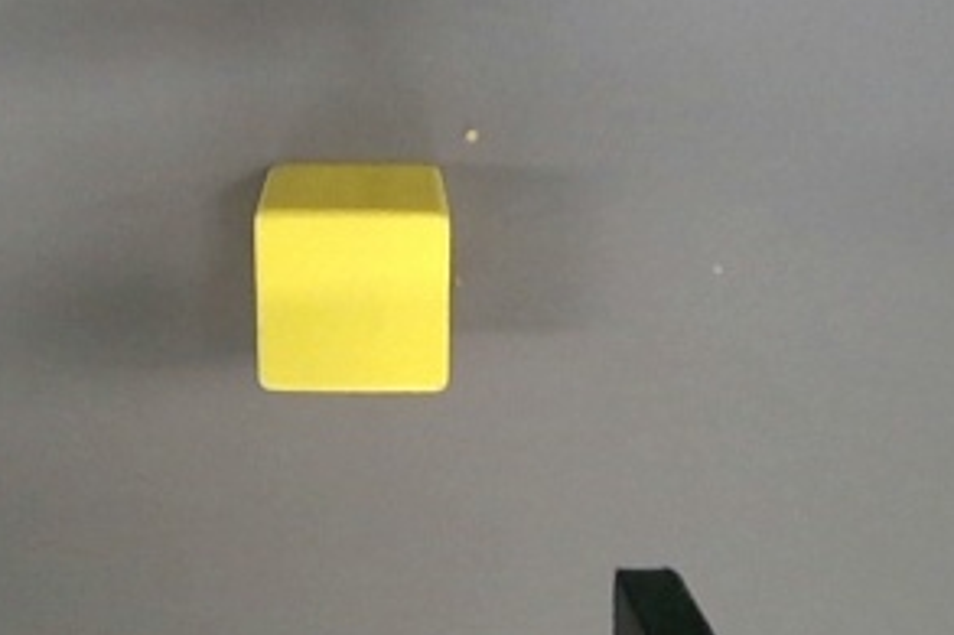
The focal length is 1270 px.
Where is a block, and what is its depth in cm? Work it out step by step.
Location: (353, 278)
Edge pixels: (351, 164), (351, 392)
Span in the image = 392 - 164 = 228 px
Physical span ≈ 6.2 cm
Depth = focal length · physical span / span in the image = 1270 · 6.2 / 228 = 34.5 cm
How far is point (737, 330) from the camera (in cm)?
36.4
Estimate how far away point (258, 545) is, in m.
0.390
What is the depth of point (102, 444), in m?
0.384
